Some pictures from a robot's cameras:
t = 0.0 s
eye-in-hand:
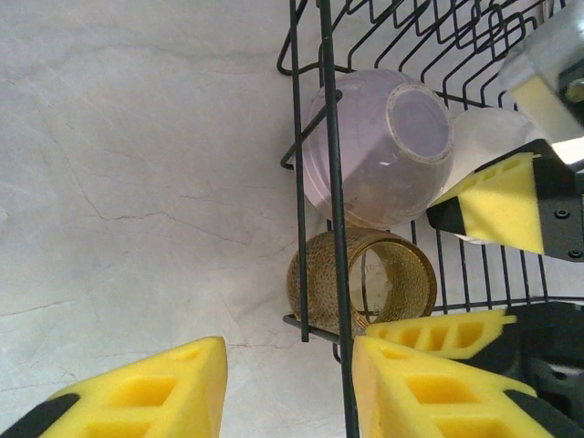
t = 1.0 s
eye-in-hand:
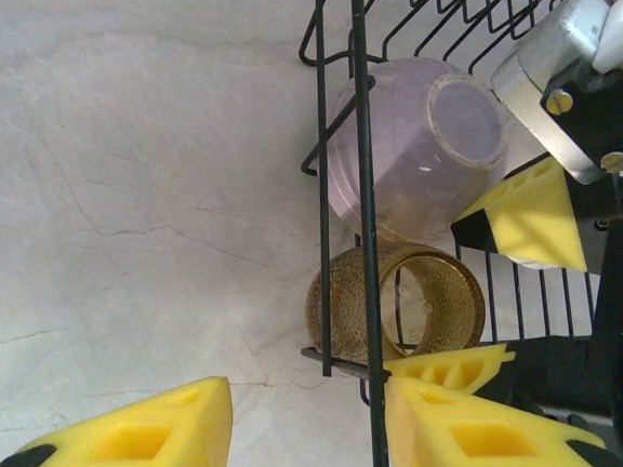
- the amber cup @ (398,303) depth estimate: 10.7 inches
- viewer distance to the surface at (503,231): 8.2 inches
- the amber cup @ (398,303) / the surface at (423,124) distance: 4.6 inches
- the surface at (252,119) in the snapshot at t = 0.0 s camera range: 10.6 inches
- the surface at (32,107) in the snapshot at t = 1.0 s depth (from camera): 8.5 inches
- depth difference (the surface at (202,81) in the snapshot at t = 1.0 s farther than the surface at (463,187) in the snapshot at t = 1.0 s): 1.8 inches
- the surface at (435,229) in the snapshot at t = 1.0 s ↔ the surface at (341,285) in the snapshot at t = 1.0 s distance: 2.6 inches
